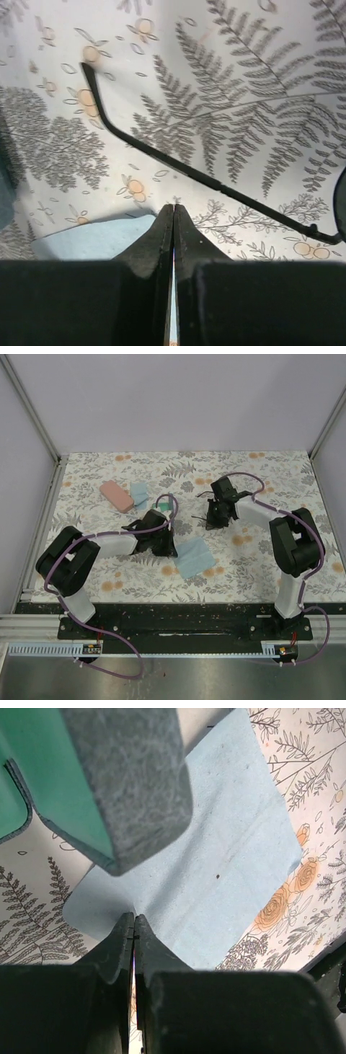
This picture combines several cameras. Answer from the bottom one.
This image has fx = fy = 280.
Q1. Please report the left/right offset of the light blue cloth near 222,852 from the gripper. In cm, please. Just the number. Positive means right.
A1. 5.4

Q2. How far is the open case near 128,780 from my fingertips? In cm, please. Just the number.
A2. 11.7

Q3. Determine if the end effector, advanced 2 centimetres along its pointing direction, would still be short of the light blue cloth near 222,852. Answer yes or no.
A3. yes

